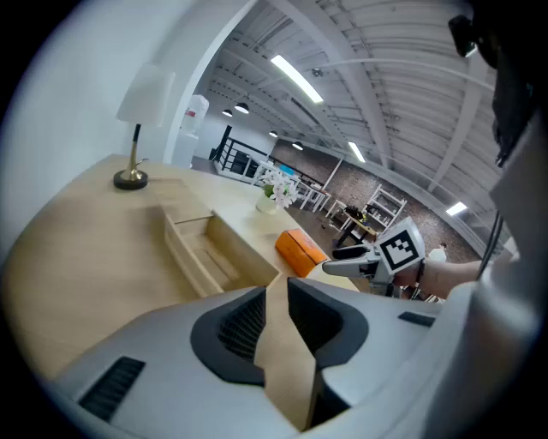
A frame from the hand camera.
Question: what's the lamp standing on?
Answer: The lamp is standing on the light wooden table.

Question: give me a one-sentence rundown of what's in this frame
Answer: A fisheye view from a gripper over a light wooden table with a lamp, an open wooden box, white flowers and an orange object, with a second gripper held by someone on the right and a large room with a white ceiling and brick wall behind.

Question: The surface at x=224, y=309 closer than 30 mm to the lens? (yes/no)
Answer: No

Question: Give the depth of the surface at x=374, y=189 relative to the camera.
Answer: Relative to the camera, the surface at x=374, y=189 sits at a depth of 3911 mm.

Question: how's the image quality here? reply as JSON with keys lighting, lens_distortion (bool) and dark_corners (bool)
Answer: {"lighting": "bright", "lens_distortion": true, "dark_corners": true}

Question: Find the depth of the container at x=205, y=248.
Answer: The depth at the container at x=205, y=248 is 285 mm.

